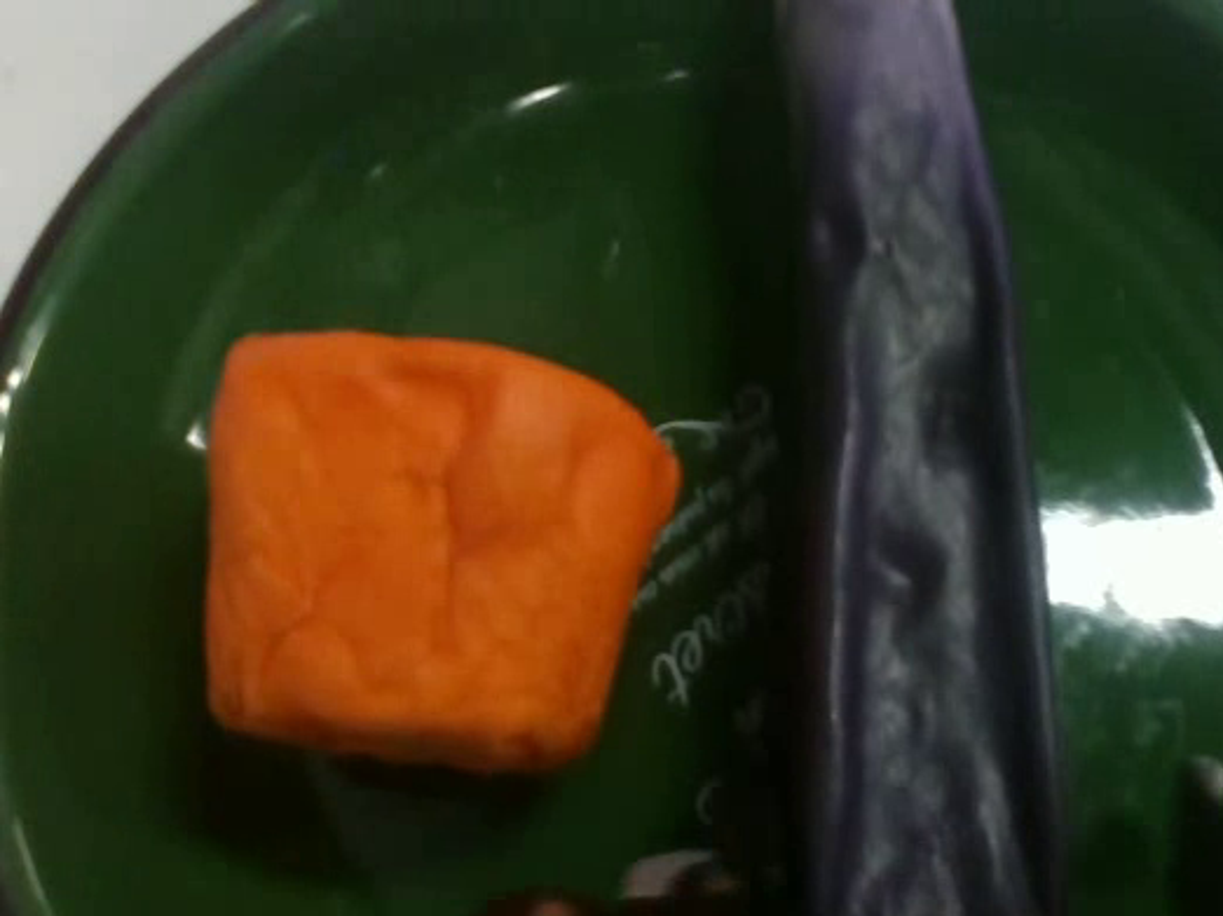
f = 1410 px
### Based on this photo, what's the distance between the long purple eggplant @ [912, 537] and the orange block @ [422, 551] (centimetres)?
approx. 6.0 centimetres

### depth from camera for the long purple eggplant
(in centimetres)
approx. 17.7 centimetres

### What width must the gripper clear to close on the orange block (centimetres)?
approx. 5.3 centimetres

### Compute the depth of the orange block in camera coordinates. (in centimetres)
approx. 17.3 centimetres

